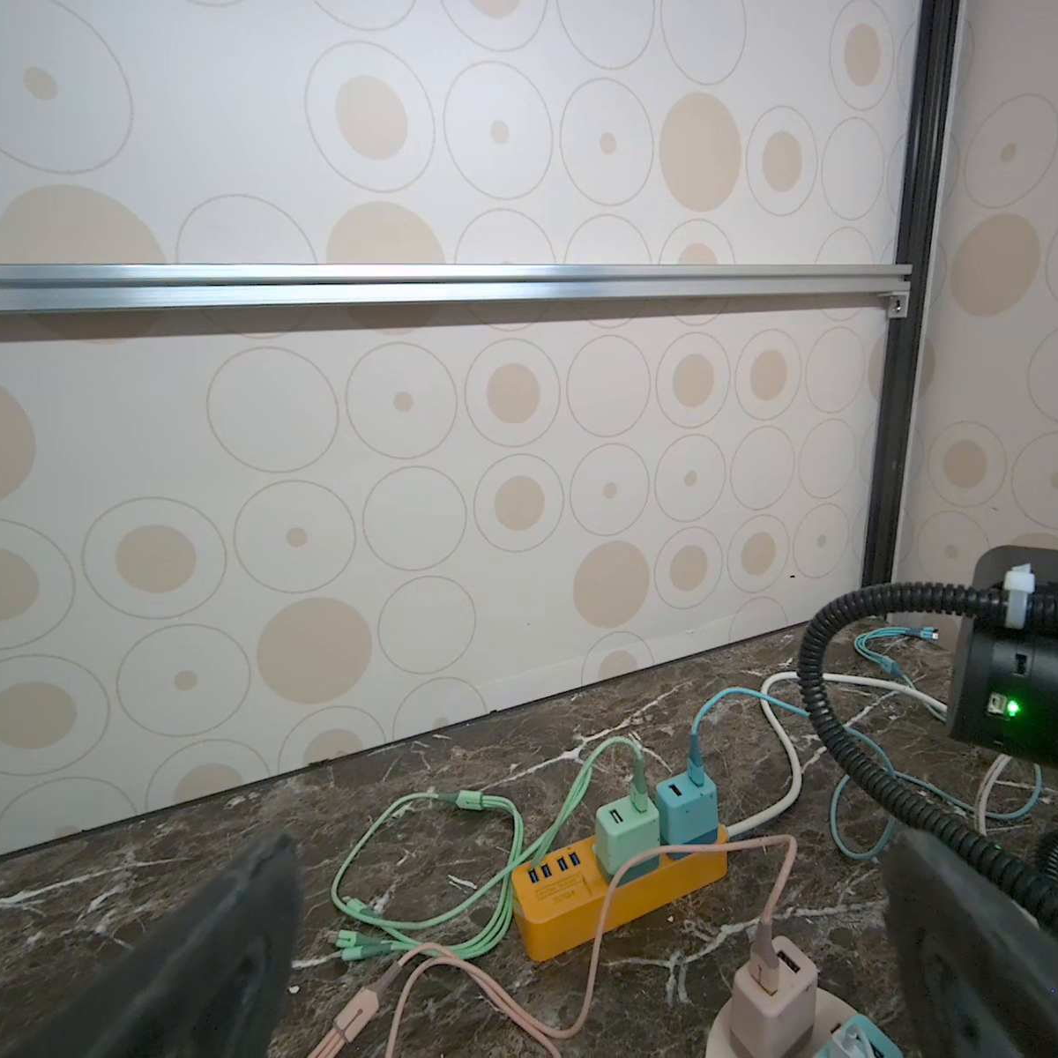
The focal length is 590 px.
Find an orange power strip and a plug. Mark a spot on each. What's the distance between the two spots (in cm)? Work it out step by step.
Orange power strip: at (557, 887), depth ≈ 40.5 cm
Plug: at (769, 1011), depth ≈ 28.2 cm
Offset across the image ≈ 10.9 cm
Depth offset = 40.5 - 28.2 = 12.3 cm
Total distance = √(offset across the image² + depth offset²) = √(10.9² + 12.3²) = 16.4 cm
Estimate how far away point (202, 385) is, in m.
0.505
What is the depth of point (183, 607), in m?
0.540
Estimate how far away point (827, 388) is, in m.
0.794
